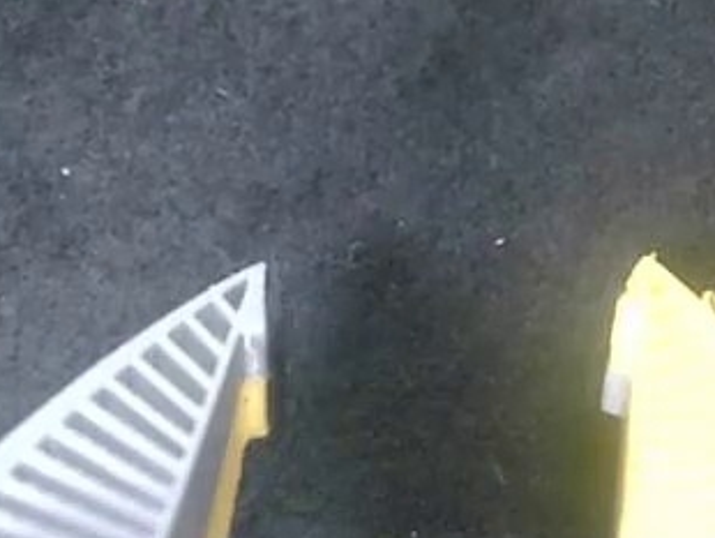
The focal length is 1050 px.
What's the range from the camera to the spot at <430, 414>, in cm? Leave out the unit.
14.4
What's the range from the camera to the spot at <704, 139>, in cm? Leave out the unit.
14.0
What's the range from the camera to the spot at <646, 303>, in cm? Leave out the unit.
11.5
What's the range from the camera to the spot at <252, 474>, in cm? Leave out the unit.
14.5
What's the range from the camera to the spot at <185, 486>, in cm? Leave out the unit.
9.3
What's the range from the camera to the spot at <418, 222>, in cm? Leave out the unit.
14.1
